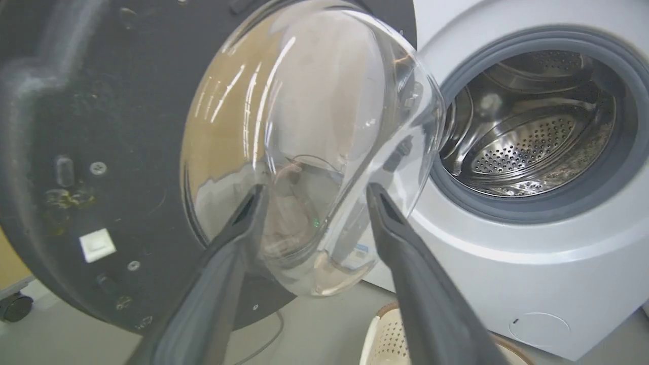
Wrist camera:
**Tell me the distance between the point at (180, 23) and the point at (539, 159).
(A) 139.0cm
(B) 84.9cm
(C) 227.4cm
(D) 51.9cm**
(B) 84.9cm

**What's the z-distance of the point at (539, 159) from the camera?
(A) 21.5cm
(B) 65.4cm
(C) 37.5cm**
(B) 65.4cm

**quick q: the point at (195, 64) under 11cm from the cam?
(A) No
(B) Yes**
(A) No

**I want to know how far the point at (171, 64) is from the point at (561, 25).
(A) 50.6cm
(B) 108.2cm
(C) 23.6cm
(D) 231.5cm**
(A) 50.6cm

**Is the camera closer to the point at (561, 25) than to the point at (171, 64)?
(A) Yes
(B) No**
(B) No

**Is the point at (583, 129) further back in the scene than the point at (180, 23)?
(A) Yes
(B) No**
(A) Yes

**distance from camera to the point at (479, 297)?
(A) 38.2cm
(B) 55.3cm**
(B) 55.3cm

